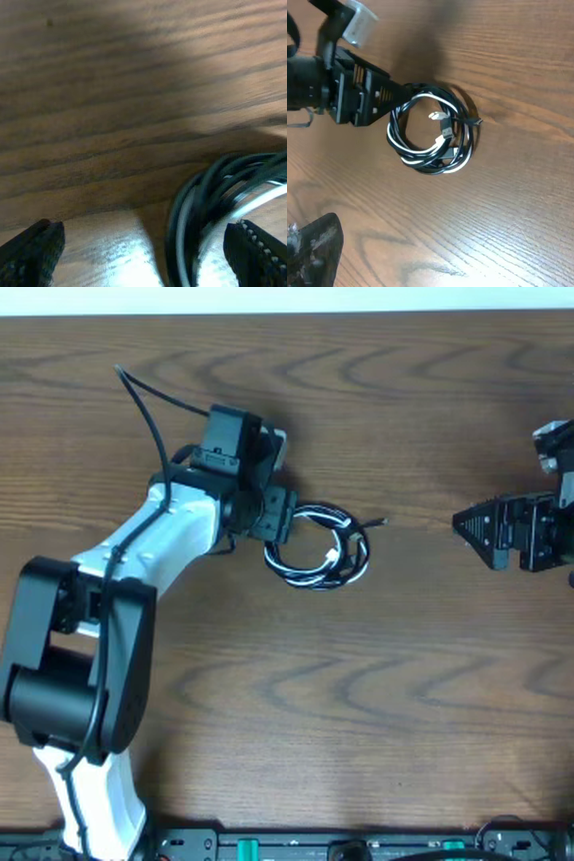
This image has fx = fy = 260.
Measured left/right from the fingertips, the small white plug at pixel <439, 117> sits 2.1 centimetres left.
The range from the camera to the small white plug at pixel <439, 117> is 34.2 centimetres.
